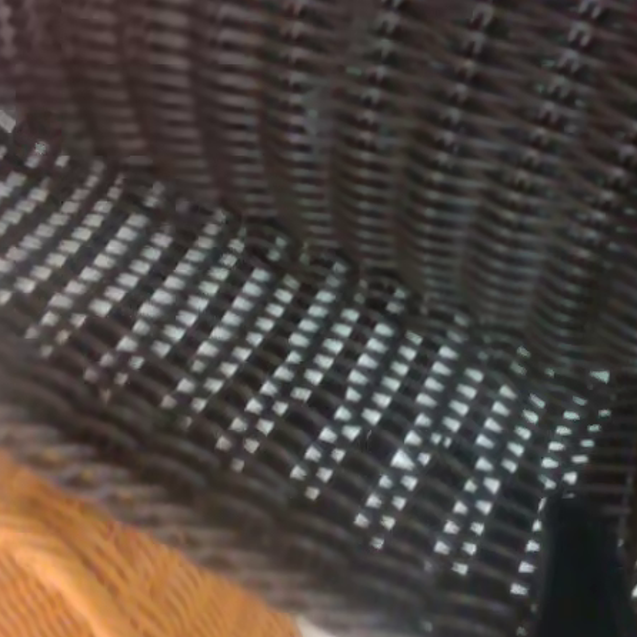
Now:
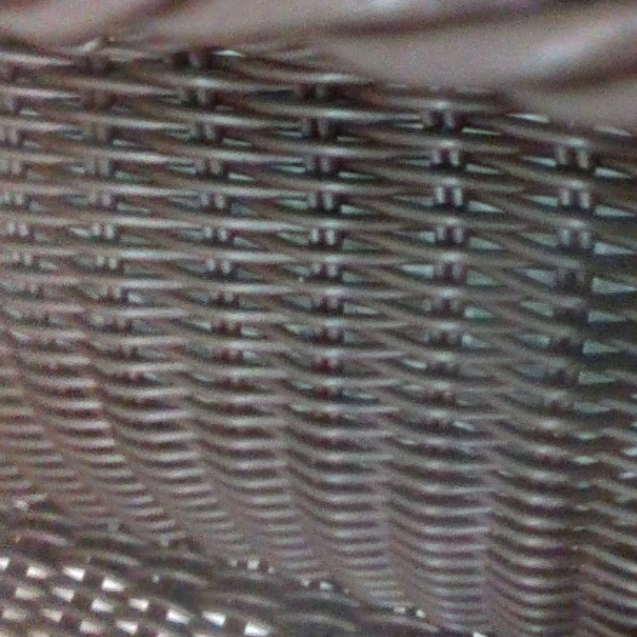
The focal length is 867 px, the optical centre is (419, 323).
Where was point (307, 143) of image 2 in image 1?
out of view
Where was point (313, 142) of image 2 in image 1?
out of view
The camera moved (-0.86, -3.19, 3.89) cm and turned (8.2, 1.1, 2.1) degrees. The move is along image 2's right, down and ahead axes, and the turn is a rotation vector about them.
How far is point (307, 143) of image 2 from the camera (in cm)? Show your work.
Match in image 1: out of view, so can't triangulate
Depth by eye ~ 15.9 cm
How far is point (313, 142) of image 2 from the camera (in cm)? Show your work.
Match in image 1: out of view, so can't triangulate
Depth by eye ~ 15.9 cm
